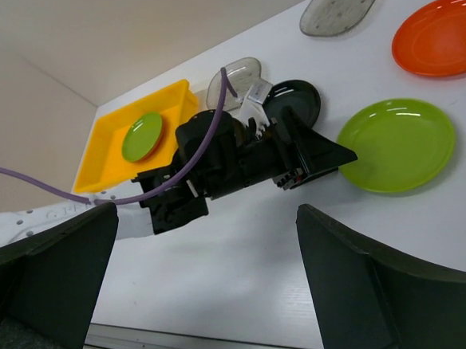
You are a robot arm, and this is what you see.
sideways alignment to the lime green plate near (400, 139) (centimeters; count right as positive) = 26.8
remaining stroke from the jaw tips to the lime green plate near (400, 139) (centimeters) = 24.4
